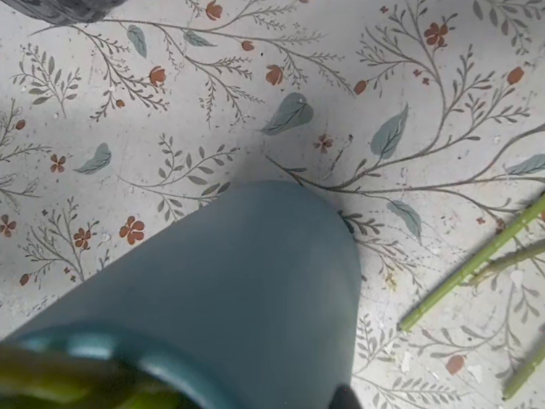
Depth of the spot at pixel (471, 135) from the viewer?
Roughly 26.5 cm.

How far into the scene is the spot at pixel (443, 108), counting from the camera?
It's about 26.7 cm away.

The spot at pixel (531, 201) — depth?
Depth: 26.0 cm.

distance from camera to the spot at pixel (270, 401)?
Its depth is about 8.3 cm.

